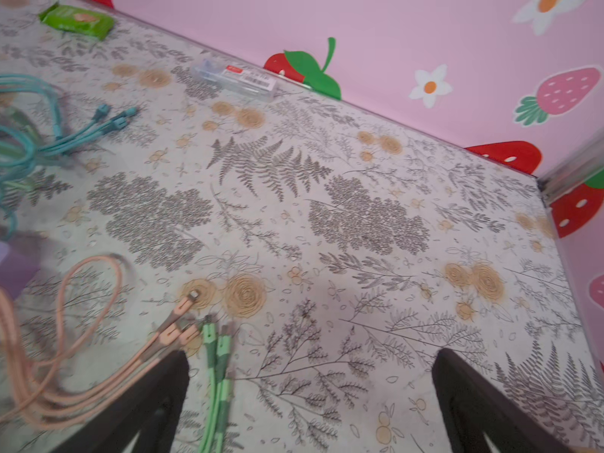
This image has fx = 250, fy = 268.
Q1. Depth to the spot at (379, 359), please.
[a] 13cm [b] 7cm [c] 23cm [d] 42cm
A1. c

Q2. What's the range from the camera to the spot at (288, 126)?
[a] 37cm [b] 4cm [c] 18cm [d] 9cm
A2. a

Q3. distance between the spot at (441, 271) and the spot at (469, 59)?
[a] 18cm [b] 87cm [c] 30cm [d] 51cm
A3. c

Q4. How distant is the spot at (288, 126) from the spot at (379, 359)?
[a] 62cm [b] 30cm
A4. b

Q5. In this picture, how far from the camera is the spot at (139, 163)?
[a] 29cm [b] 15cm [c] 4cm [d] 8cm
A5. a

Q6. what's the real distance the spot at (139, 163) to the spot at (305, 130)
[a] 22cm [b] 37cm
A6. a

